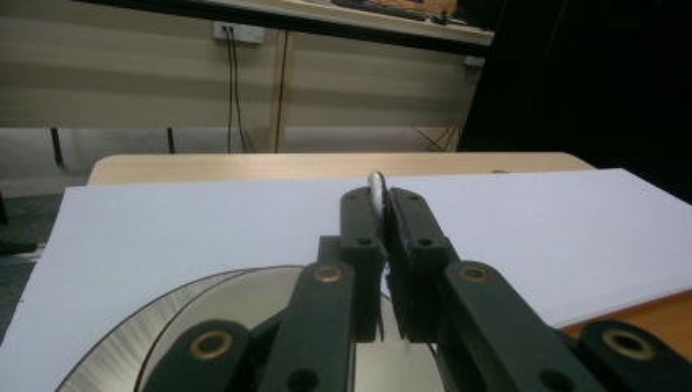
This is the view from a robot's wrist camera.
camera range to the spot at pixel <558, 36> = 130 centimeters.
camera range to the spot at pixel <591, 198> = 48 centimeters.
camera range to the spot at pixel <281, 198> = 34 centimeters.
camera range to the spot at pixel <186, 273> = 25 centimeters.
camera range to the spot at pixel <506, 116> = 146 centimeters.
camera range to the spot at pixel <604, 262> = 36 centimeters.
